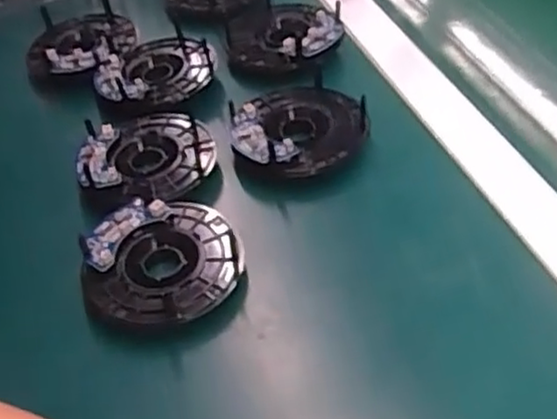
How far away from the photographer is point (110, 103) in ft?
1.854

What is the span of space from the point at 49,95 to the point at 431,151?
1.086 ft

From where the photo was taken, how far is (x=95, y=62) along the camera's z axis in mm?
590

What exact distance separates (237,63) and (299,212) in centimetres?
17.8

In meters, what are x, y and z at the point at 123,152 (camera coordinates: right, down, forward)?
(-0.115, -0.042, 0.515)

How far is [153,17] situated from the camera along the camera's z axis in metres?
0.673

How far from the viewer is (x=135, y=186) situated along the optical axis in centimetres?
48.7

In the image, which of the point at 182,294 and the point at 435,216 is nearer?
the point at 182,294

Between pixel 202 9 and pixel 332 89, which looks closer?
pixel 332 89

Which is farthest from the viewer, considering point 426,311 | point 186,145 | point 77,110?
point 77,110

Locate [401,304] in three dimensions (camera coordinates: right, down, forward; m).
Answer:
(0.073, 0.057, 0.421)

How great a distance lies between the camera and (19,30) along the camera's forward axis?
709 millimetres

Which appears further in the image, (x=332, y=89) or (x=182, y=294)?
(x=332, y=89)

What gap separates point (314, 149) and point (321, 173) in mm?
21

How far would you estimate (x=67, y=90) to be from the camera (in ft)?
1.970

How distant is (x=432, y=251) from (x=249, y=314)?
12.2 cm

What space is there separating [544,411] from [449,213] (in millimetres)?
142

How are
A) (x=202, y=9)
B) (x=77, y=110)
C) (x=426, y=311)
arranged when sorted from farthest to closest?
(x=202, y=9), (x=77, y=110), (x=426, y=311)

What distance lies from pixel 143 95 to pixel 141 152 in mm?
69

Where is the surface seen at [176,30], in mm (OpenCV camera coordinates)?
(-92, -159, 631)

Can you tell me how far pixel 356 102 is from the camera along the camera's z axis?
53.4 centimetres

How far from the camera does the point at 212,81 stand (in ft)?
1.898

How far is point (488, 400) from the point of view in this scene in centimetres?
37.8
